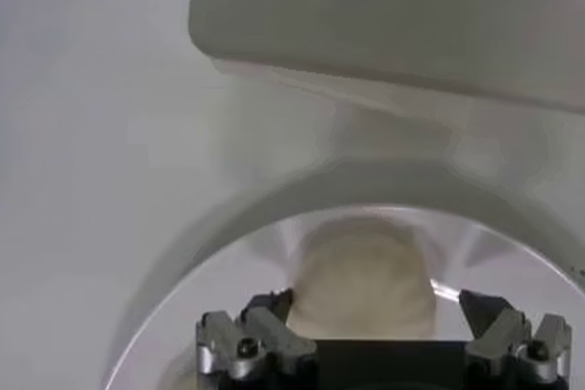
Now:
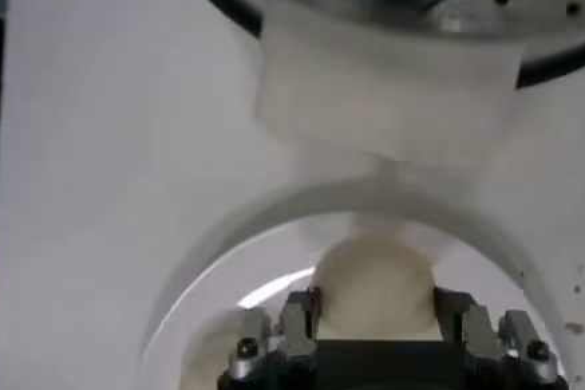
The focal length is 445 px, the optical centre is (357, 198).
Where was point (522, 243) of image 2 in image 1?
[581, 234]
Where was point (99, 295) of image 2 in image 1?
[43, 322]
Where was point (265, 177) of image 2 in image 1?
[251, 162]
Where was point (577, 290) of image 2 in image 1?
out of view
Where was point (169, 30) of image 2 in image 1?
out of view
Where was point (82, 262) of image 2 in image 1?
[18, 280]
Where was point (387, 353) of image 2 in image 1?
on the gripper
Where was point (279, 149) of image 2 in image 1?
[267, 126]
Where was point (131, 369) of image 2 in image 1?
out of view
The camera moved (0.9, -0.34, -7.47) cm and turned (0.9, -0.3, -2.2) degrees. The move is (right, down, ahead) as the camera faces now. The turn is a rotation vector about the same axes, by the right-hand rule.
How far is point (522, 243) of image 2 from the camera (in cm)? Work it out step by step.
Match in image 1: (581, 234)
Lens distortion: small
Without the rotation = (581, 234) rotated by (-0.9, 0.3, 2.2) degrees = (583, 250)
Disparity in x = 583 - 522 = 61 px
Pixels from centre = 583 - 357 = 226 px
Depth = (focal length * move right - pixels from centre * move ahead) / disparity = (445 * 0.9 - 226 * (-7.47)) / 61 = (400.5 - (-1688.22)) / 61 = 2088.72 / 61 = 34.2 cm
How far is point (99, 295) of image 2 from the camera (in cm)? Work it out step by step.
Match in image 1: (43, 322)
Lens distortion: small
Without the rotation = (43, 322) rotated by (-0.9, 0.3, 2.2) degrees = (40, 317)
Disparity in x = 40 - 99 = -59 px
Pixels from centre = 40 - 357 = -317 px
Depth = (focal length * move right - pixels from centre * move ahead) / disparity = (445 * 0.9 - (-317) * (-7.47)) / (-59) = (400.5 - 2367.99) / (-59) = -1967.49 / (-59) = 33.3 cm
